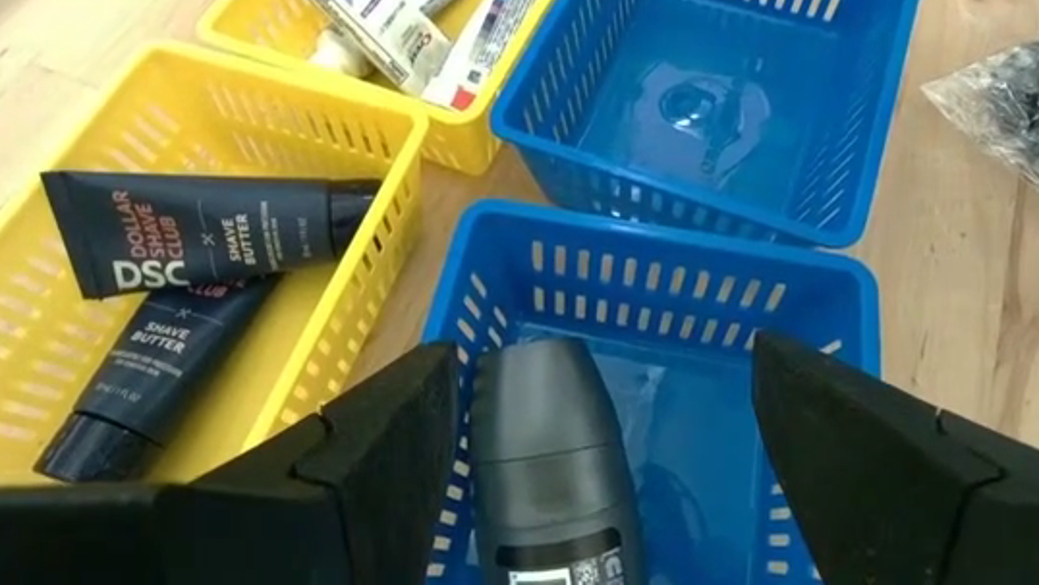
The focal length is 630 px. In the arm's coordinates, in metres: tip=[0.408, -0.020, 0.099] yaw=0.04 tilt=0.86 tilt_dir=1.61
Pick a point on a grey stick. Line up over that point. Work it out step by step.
Grey stick: at (559, 458)
Spot straight below the gripper: (586, 427)
Gap right in the picture ≈ -0.006 m
Gap up in the picture ≈ -0.007 m
Picture right, in the arm's axes = (cos(yaw), sin(yaw)) = (cos(0.04), sin(0.04)) = (0.999, 0.040)
Picture up, in the arm's axes = (-sin(yaw), cos(yaw)) = (-0.040, 0.999)
Move = gap right × picture right + gap up × picture up = -0.006 × (0.999, 0.040) + (-0.007) × (-0.040, 0.999) = (-0.006, -0.007) m
Target = tip + move = (0.408, -0.020) + (-0.006, -0.007) = (0.402, -0.027) m
Length of the move = √((-0.006)² + (-0.007)²) = 0.009 m
Lined up before moving (within 0.02 m)? 0.009 < 0.02, so yes
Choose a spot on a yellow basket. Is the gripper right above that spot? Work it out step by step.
Yellow basket: at (39, 354)
Spot straight below the gripper: (586, 427)
Gap right in the picture ≈ -0.171 m
Gap up in the picture ≈ 0.029 m
Picture right, in the arm's axes = (cos(yaw), sin(yaw)) = (cos(0.04), sin(0.04)) = (0.999, 0.040)
Picture up, in the arm's axes = (-sin(yaw), cos(yaw)) = (-0.040, 0.999)
Move = gap right × picture right + gap up × picture up = -0.171 × (0.999, 0.040) + 0.029 × (-0.040, 0.999) = (-0.172, 0.022) m
Target = tip + move = (0.408, -0.020) + (-0.172, 0.022) = (0.236, 0.002) m
Length of the move = √((-0.172)² + 0.022²) = 0.173 m
Lined up (within 0.02 m)? 0.173 ≥ 0.02, so no
